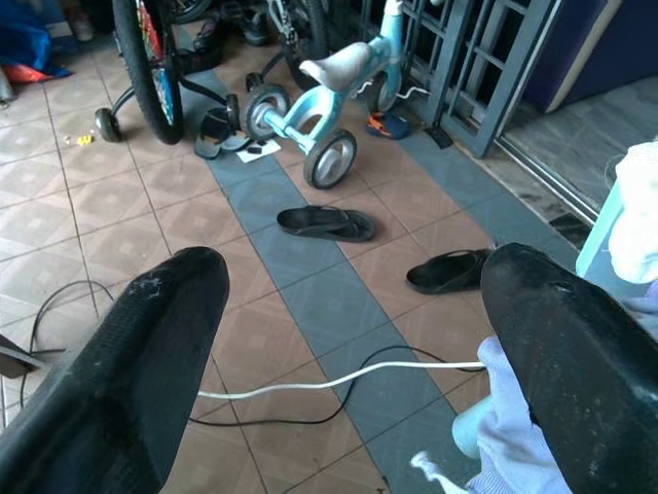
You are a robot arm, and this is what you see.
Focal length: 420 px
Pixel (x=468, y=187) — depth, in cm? That's 124.9 cm.
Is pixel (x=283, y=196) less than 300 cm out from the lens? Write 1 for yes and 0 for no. 1
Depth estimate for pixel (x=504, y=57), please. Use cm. The camera is 115.2 cm from pixel (x=504, y=57).
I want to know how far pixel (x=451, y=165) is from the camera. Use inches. About 51.3 in.
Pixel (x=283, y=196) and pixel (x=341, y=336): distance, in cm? Straight line: 45.4 cm.
